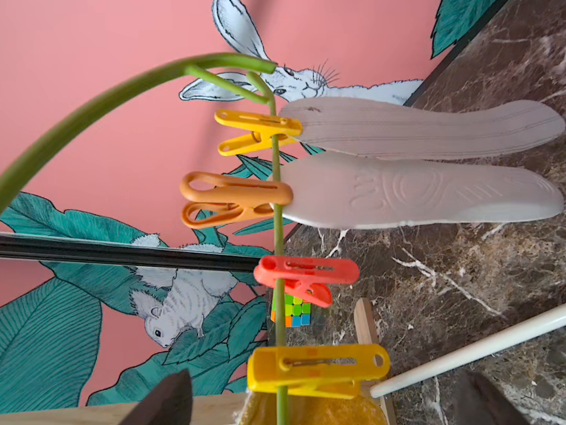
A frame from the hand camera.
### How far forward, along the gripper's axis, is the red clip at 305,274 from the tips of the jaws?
~2.5 in.

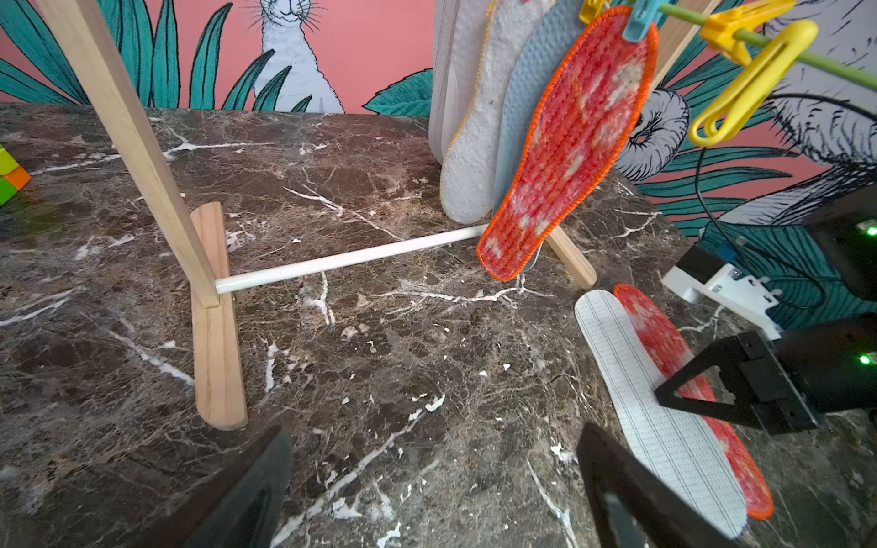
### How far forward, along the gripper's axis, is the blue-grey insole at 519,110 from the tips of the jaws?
~9.7 in.

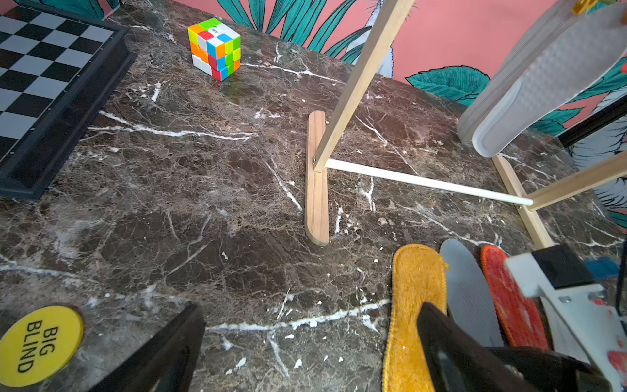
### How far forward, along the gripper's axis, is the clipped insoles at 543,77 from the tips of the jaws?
~10.8 in.

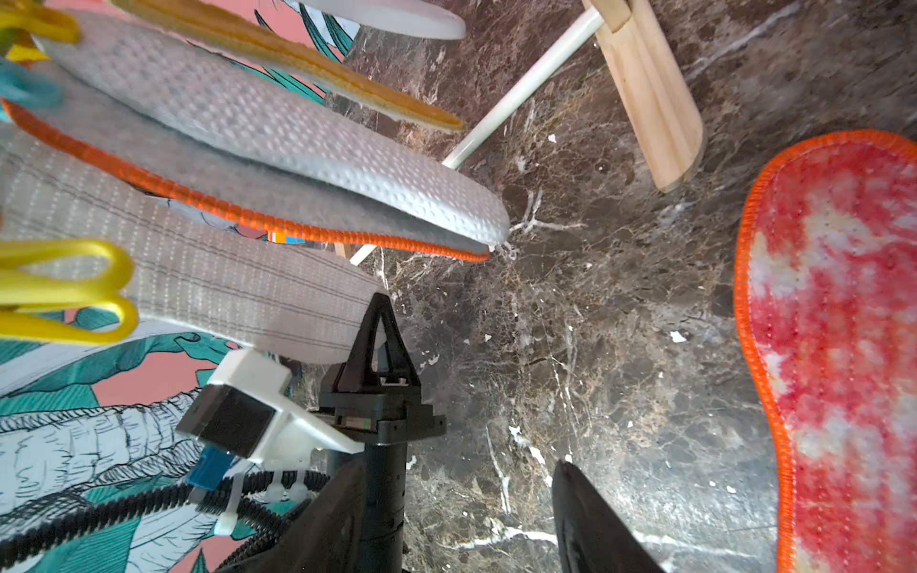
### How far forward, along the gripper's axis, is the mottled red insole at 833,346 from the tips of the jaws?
~2.2 in.

